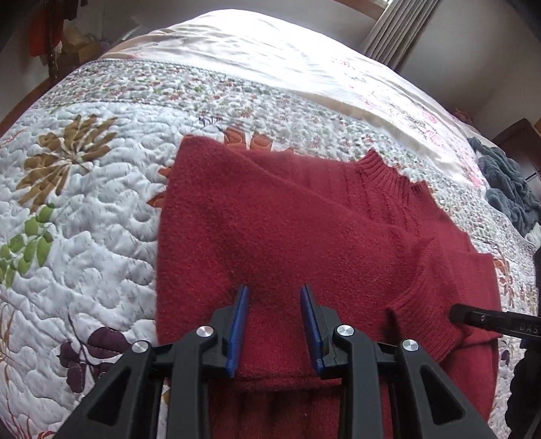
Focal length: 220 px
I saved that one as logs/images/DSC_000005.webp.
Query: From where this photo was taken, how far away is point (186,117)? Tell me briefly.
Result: 21.1 centimetres, roughly.
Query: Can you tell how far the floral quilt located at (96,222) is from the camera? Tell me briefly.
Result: Depth: 11.9 centimetres.
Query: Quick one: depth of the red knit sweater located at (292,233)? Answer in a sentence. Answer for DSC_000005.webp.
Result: Its depth is about 15.0 centimetres.
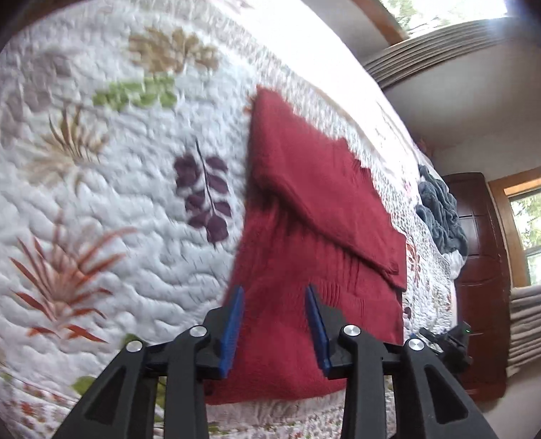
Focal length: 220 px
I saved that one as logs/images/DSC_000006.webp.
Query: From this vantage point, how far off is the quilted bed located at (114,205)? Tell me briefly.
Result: About 13.0 centimetres.
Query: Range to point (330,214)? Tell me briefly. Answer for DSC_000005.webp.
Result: Somewhere near 17.5 centimetres.
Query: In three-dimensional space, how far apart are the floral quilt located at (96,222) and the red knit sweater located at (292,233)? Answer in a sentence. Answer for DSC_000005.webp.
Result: I'd say 14.2 centimetres.
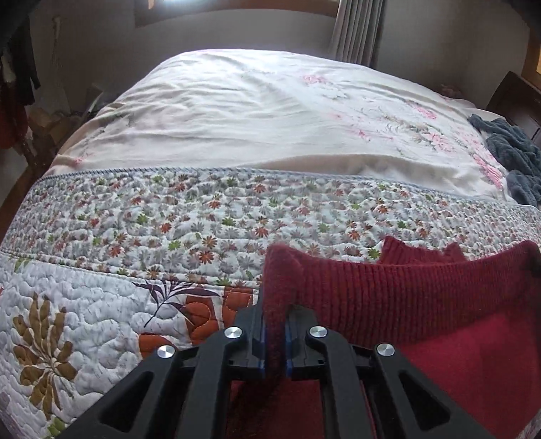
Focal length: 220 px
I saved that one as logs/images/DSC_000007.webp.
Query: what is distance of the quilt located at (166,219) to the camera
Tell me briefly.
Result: 21.1 centimetres.
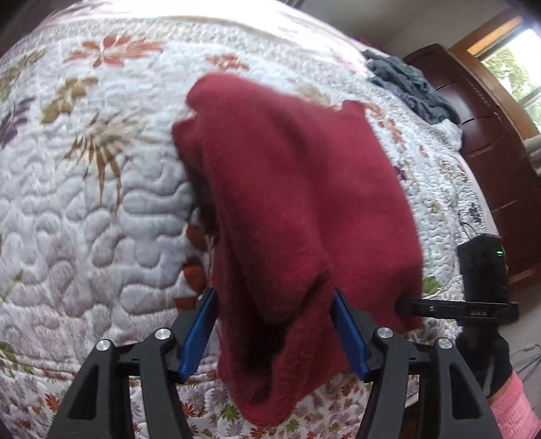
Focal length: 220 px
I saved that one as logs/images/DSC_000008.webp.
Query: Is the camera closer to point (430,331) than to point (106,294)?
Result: No.
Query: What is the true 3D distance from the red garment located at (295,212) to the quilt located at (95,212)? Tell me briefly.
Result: Roughly 13.6 centimetres.
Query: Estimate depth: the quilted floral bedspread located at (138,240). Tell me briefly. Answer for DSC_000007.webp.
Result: About 18.9 centimetres from the camera.
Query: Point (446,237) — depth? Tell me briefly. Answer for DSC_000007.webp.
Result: 22.9 centimetres from the camera.
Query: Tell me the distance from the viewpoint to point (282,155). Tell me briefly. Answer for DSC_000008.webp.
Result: About 12.7 centimetres.
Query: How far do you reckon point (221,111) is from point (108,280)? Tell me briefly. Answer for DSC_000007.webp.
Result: About 38.0 centimetres, straight-line.
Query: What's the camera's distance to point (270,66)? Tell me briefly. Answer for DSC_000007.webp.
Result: Depth: 62.7 centimetres.
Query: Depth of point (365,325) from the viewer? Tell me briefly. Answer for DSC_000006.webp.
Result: Roughly 31.2 centimetres.
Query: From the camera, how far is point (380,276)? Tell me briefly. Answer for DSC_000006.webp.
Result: Around 38.9 centimetres.
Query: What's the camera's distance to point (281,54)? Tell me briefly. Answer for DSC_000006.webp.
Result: About 42.4 centimetres from the camera.
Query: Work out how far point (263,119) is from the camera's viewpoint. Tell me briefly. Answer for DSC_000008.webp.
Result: 12.5 centimetres from the camera.
